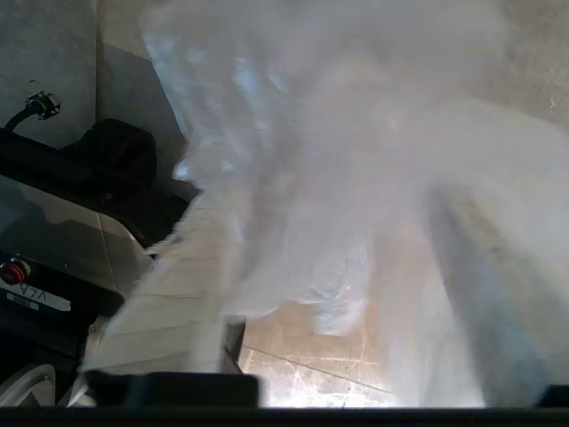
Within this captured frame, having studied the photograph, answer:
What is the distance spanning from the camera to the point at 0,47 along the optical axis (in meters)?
0.612

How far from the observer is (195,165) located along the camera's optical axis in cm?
62.3

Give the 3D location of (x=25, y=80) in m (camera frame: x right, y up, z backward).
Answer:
(-0.408, 0.210, -0.626)

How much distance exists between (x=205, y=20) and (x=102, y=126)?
0.669 feet

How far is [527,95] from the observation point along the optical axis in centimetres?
49.6

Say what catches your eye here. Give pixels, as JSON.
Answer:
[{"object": "bag", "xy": [339, 178]}]

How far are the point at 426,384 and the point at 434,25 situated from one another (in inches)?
25.31

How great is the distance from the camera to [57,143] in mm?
663

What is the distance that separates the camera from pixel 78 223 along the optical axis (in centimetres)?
39.9

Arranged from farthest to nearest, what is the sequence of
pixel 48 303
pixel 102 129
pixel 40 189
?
pixel 102 129 → pixel 48 303 → pixel 40 189

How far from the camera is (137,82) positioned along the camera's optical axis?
1.938 ft

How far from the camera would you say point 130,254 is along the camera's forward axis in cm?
40.4

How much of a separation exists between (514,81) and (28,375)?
0.664 metres

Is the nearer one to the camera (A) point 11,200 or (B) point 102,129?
(A) point 11,200

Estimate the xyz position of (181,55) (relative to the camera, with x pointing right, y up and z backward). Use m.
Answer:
(-0.145, 0.222, -0.548)

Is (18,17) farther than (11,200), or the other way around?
(18,17)

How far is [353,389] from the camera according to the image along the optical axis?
79.8 centimetres

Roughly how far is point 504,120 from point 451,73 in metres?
0.097
